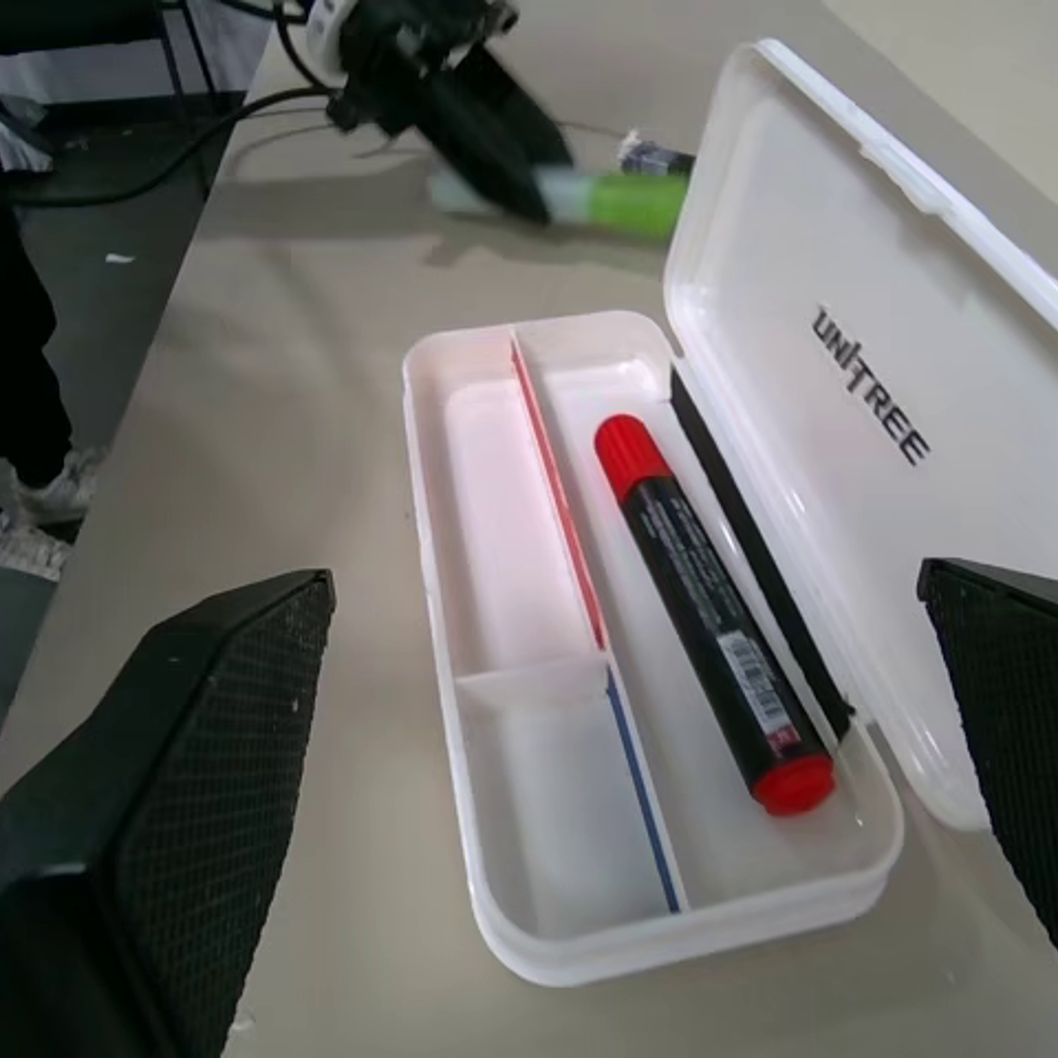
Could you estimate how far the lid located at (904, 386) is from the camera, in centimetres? 16.0 centimetres.
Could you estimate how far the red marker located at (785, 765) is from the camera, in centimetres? 15.8 centimetres.
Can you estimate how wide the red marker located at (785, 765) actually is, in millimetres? 16 millimetres.
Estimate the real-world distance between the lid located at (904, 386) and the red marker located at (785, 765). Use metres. 0.073 metres.
